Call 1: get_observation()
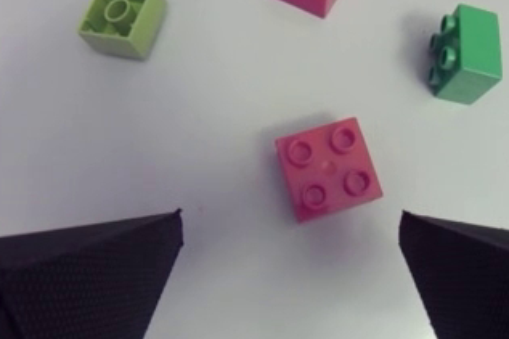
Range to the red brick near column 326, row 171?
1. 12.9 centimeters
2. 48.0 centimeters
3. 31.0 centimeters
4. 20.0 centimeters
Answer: 1
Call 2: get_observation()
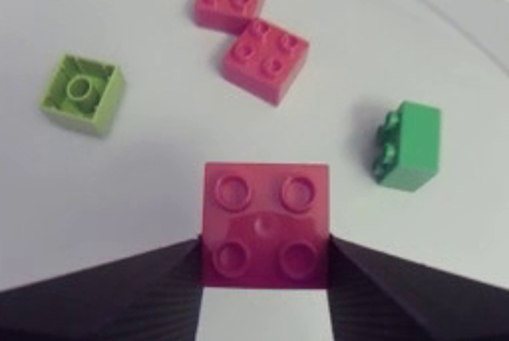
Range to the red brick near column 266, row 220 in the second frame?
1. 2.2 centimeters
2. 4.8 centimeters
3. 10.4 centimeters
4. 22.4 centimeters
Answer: 3
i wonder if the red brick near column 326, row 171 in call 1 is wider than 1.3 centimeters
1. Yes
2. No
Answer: 1
